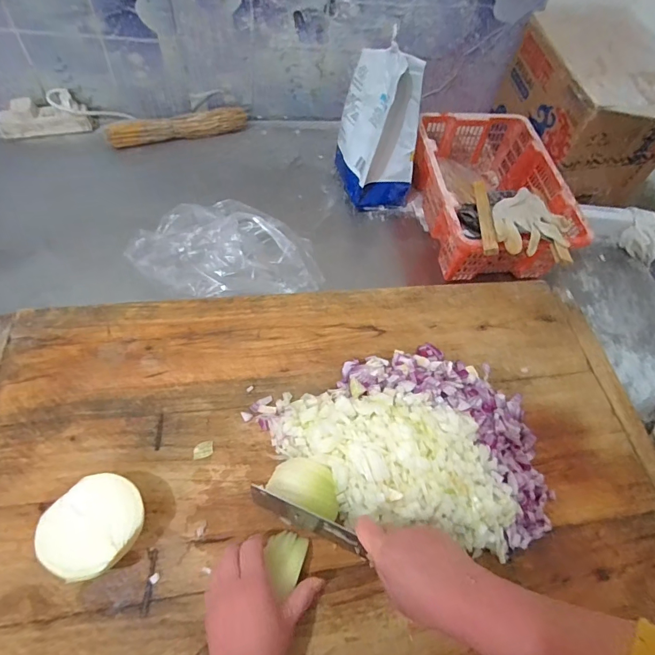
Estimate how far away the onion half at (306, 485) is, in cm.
48.5
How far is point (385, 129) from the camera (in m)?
0.734
